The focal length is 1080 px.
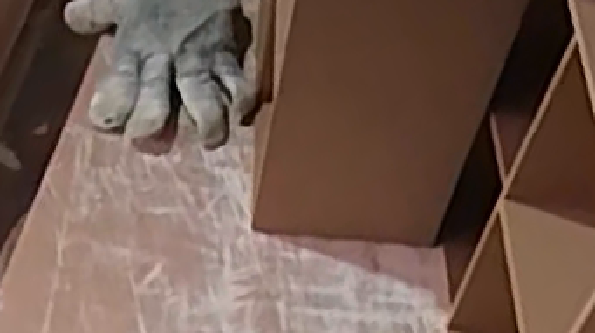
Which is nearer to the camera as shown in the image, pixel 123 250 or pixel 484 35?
pixel 484 35

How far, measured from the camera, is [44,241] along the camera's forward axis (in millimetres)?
619

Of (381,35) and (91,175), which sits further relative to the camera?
(91,175)

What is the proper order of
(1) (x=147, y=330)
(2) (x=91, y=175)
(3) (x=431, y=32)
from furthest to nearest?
(2) (x=91, y=175), (1) (x=147, y=330), (3) (x=431, y=32)

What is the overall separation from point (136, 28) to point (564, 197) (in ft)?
1.05

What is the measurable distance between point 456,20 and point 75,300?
25.3 centimetres

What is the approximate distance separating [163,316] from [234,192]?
0.334 feet

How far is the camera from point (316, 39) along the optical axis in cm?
52.5

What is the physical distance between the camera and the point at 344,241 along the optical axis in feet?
2.10

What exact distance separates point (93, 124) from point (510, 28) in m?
0.28

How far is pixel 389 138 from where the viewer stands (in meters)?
0.58

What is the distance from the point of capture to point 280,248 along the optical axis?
63.2 cm

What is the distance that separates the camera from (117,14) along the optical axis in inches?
28.45

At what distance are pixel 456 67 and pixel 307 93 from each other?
7.5 centimetres

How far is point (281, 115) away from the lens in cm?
57.3

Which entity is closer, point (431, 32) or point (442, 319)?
point (431, 32)

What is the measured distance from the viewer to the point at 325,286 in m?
0.62

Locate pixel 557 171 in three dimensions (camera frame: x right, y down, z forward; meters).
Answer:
(0.118, 0.002, 0.505)

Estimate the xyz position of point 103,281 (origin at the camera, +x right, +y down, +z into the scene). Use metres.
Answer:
(-0.108, 0.064, 0.597)

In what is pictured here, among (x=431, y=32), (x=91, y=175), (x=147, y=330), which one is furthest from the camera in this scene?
(x=91, y=175)

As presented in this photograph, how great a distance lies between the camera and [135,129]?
26.18 inches

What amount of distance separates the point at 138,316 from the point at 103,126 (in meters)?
0.14

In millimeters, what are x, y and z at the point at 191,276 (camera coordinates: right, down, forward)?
(-60, 62, 606)
